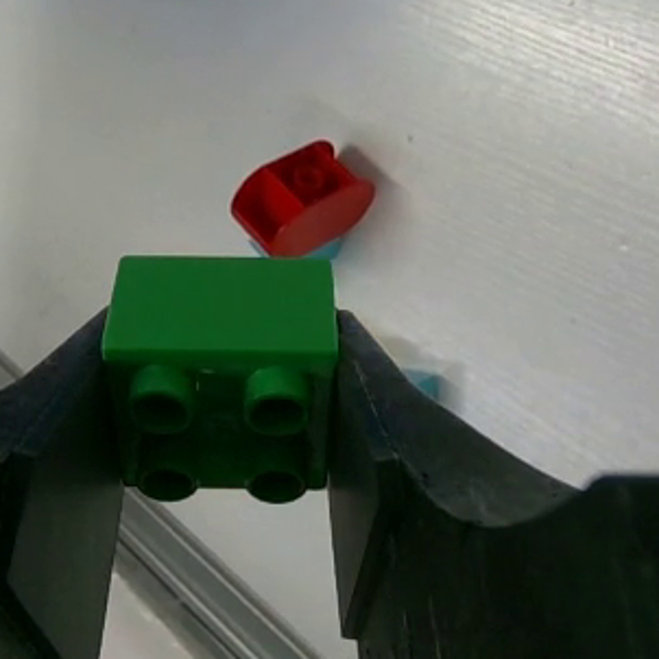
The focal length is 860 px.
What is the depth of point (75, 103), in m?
0.569
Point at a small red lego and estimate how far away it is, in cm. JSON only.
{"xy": [297, 204], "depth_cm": 38.5}
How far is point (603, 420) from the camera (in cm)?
35.1
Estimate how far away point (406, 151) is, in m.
0.404
